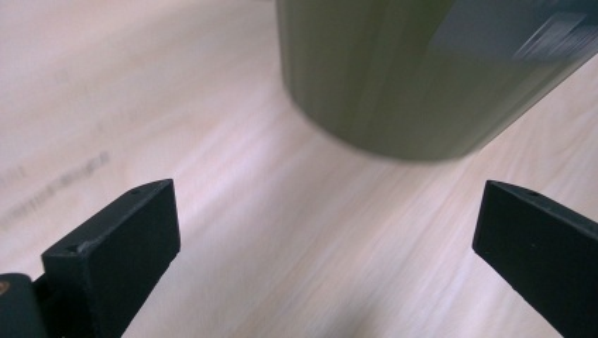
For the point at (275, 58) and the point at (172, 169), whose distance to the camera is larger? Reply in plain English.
The point at (275, 58) is farther.
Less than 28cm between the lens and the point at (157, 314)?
Yes
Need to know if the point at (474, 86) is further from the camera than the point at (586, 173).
No
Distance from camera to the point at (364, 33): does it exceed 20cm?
No
